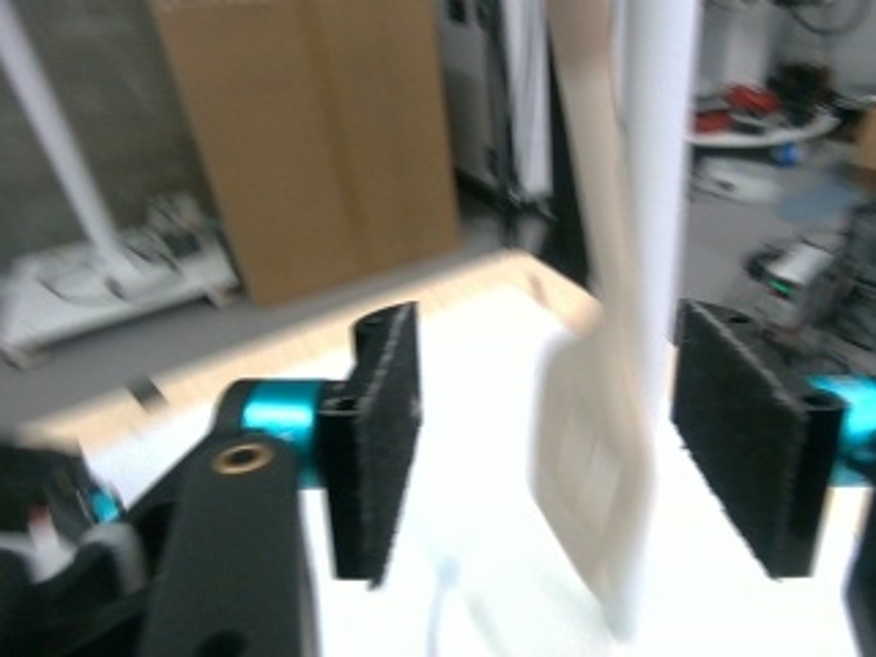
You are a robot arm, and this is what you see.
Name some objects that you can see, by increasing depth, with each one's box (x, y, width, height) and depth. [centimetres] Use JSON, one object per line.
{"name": "white metal pole", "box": [621, 0, 80, 422], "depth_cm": 15.1}
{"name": "brown cardboard panel", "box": [156, 3, 205, 301], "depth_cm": 156.9}
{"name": "cardboard box", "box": [153, 0, 304, 304], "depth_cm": 172.4}
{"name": "brown cardboard panel", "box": [318, 0, 139, 268], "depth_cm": 172.8}

